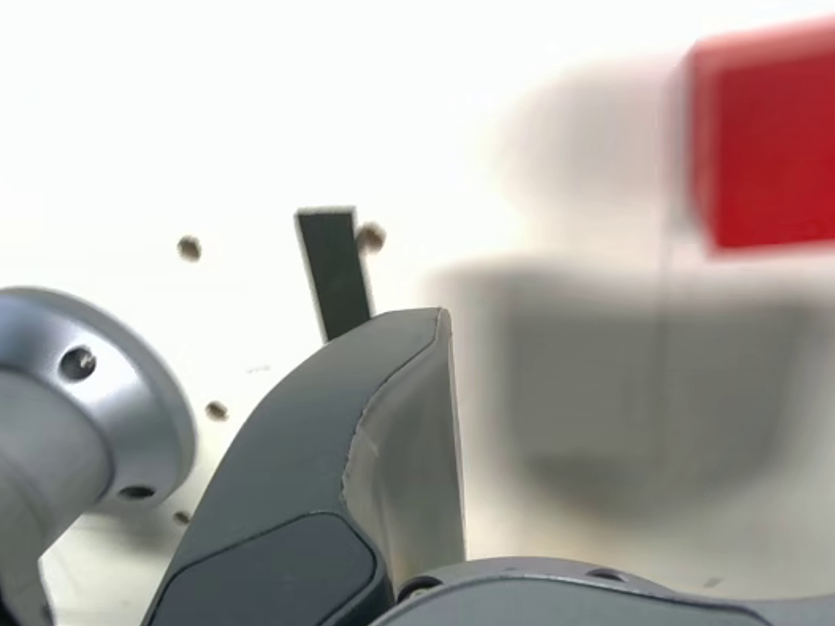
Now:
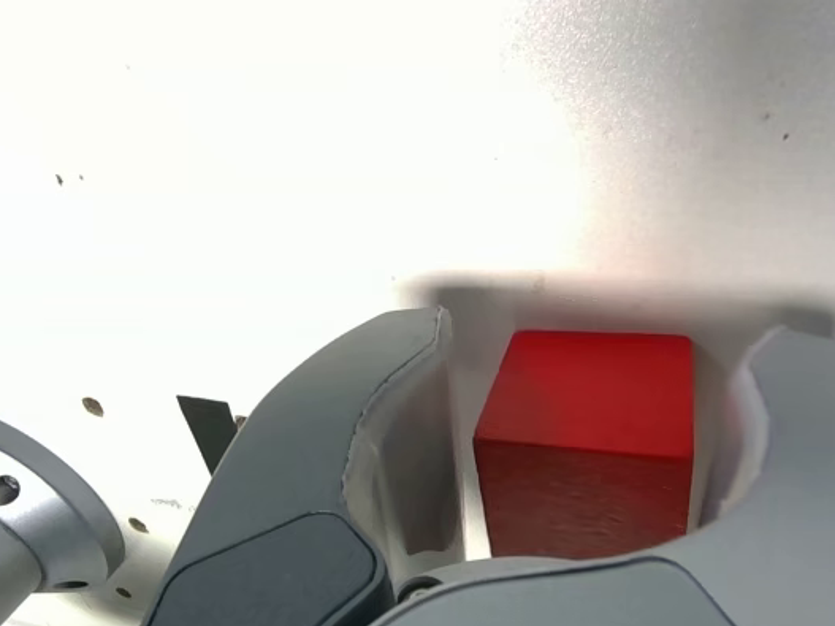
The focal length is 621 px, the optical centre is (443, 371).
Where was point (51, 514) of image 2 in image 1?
[128, 395]
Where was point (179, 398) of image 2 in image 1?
[298, 217]
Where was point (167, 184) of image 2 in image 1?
out of view
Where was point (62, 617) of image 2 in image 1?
[98, 575]
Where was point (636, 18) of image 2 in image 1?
out of view
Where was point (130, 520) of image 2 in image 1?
[208, 408]
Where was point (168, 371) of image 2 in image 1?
[291, 182]
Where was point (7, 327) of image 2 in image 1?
[104, 161]
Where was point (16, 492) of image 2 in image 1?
[91, 367]
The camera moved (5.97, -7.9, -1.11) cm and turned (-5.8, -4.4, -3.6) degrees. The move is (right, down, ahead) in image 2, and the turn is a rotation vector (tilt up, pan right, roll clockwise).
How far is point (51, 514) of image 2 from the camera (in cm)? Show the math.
Same point in image 1: (128, 395)
Lens distortion: small
Without the rotation = (128, 395) rotated by (5.8, 4.4, 3.6) degrees = (186, 315)
Shift in y = 315 - 514 = -199 px
Pixels from centre = 315 - 371 = -56 px
Depth = (focal length * move down - pixels from centre * move ahead) / shift = (621 * (-7.9) - (-56) * (-1.11)) / (-199) = (-4905.9 - 62.16) / (-199) = -4968.06 / (-199) = 25.0 cm
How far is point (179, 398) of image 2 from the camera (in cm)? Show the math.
Same point in image 1: (298, 217)
Lens distortion: small
Without the rotation = (298, 217) rotated by (5.8, 4.4, 3.6) degrees = (356, 144)
Shift in y = 144 - 398 = -254 px
Pixels from centre = 144 - 371 = -227 px
Depth = (focal length * move down - pixels from centre * move ahead) / shift = (621 * (-7.9) - (-227) * (-1.11)) / (-254) = (-4905.9 - 251.97) / (-254) = -5157.87 / (-254) = 20.3 cm
